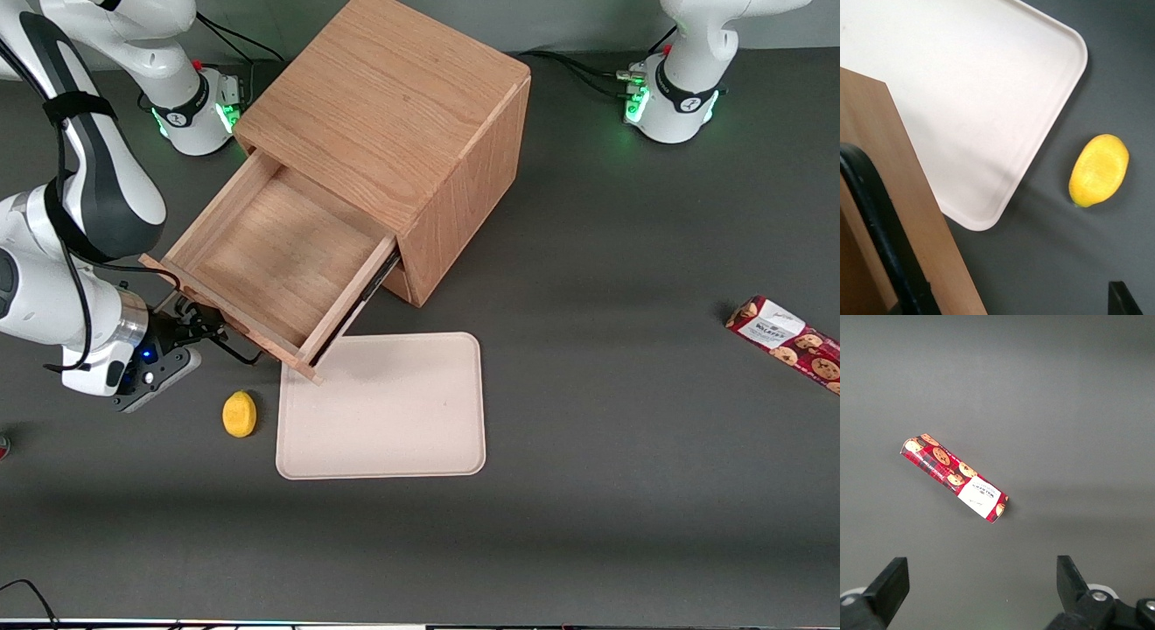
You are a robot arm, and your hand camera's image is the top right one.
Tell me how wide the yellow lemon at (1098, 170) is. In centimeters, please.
5.4 cm

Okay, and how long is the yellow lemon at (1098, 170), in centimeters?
8.6 cm

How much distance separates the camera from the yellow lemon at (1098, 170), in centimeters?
32.1 cm

